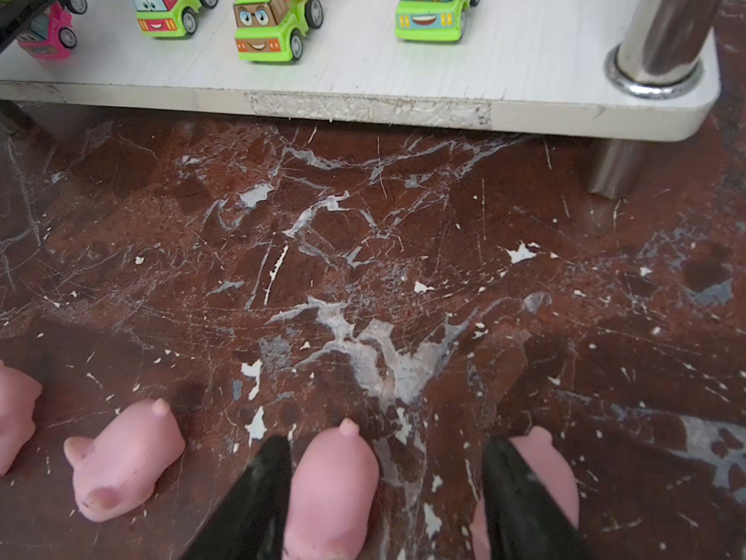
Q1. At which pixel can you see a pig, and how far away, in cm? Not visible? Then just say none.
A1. [327, 489], 14.2 centimeters

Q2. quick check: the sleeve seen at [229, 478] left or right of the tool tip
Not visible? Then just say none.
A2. none

